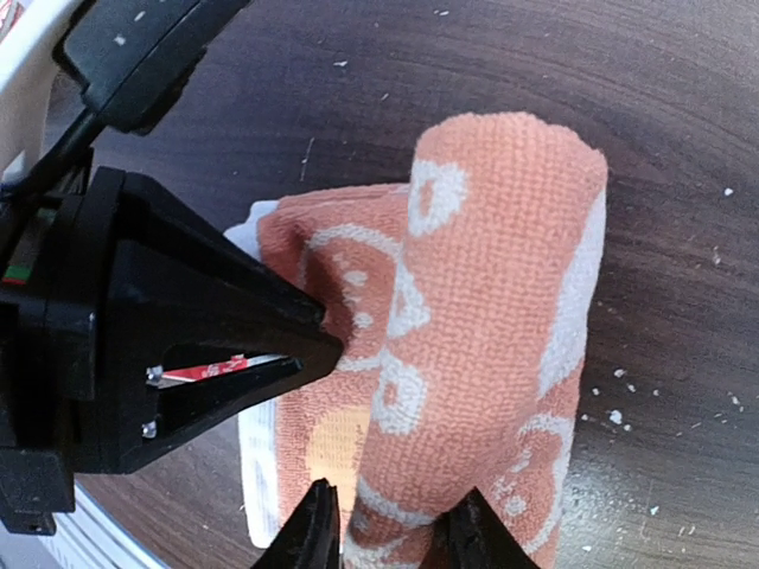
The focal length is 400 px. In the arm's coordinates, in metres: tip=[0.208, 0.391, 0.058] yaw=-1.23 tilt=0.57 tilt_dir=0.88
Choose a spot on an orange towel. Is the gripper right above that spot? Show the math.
Orange towel: at (454, 277)
Spot straight below the gripper: (392, 497)
Error right in the image ~ 0.020 m
Error up in the image ~ 0.052 m
Image right, in the arm's axes = (cos(yaw), sin(yaw)) = (cos(-1.23), sin(-1.23)) = (0.334, -0.942)
Image up, in the arm's axes = (-sin(yaw), cos(yaw)) = (0.942, 0.334)
Move = error right * image right + error up * image up = 0.020 * (0.334, -0.942) + 0.052 * (0.942, 0.334) = (0.056, -0.001) m
New position = tip + move = (0.208, 0.391) + (0.056, -0.001) = (0.264, 0.390) m
Length of the move = sqrt(0.056**2 + (-0.001)**2) = 0.056 m
Lined up (within 0.02 m)? 0.056 >= 0.02, so no
